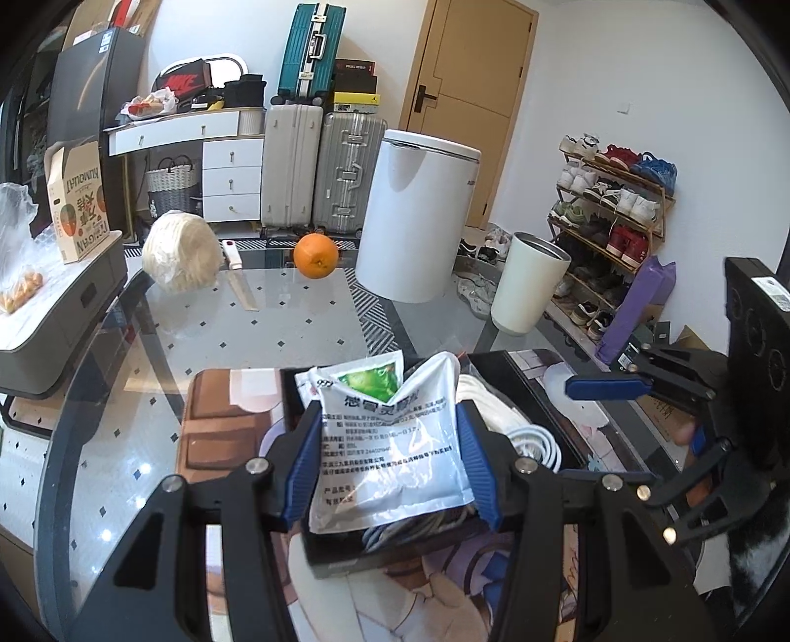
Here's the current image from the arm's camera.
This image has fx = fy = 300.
1. Estimate the white bin at (420, 213)'s real width, not how big it looks in the image. (in centimeters)
13.4 cm
2. How far does the printed mat at (213, 435) sit from the white tumbler at (529, 282) (centimeters)?
37.3 cm
3. what depth is the knife at (240, 282) at
(in centimeters)
37.8 cm
4. Work out how far the white tumbler at (529, 282) is from the camera's viewpoint. (in centimeters)
34.8 cm
5. If I drew a straight line from the knife at (240, 282) to the black box at (516, 376), how long would it be (centimeters)?
35.9 cm
